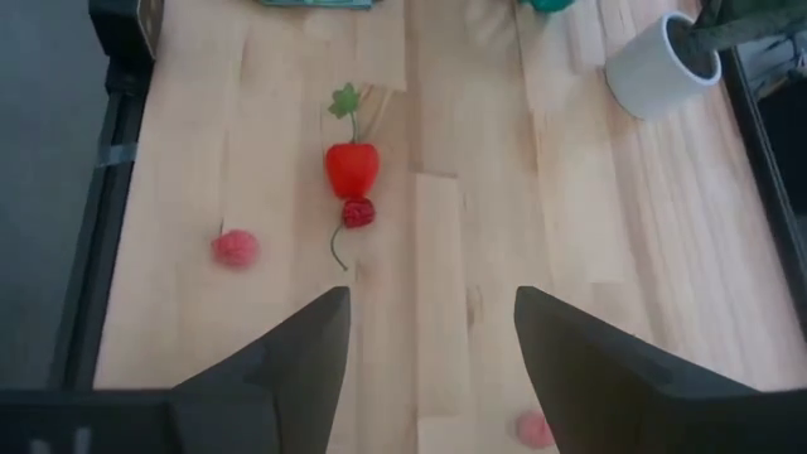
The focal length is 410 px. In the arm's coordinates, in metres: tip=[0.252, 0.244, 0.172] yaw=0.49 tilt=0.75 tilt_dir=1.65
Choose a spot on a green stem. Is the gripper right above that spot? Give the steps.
Green stem: at (343, 265)
Going straight down, the gripper lands at: (318, 338)
Error right in the image: about 0.014 m
Error up in the image: about 0.052 m
Image right, in the arm's axes = (cos(yaw), sin(yaw)) = (cos(0.49), sin(0.49)) = (0.882, 0.471)
Image up, in the arm's axes = (-sin(yaw), cos(yaw)) = (-0.471, 0.882)
Move = error right * image right + error up * image up = 0.014 * (0.882, 0.471) + 0.052 * (-0.471, 0.882) = (-0.012, 0.052) m
New position = tip + move = (0.252, 0.244) + (-0.012, 0.052) = (0.240, 0.296) m
Distance to move = sqrt((-0.012)^2 + 0.052^2) = 0.053 m
Lined up (within 0.02 m)? 0.053 >= 0.02, so no
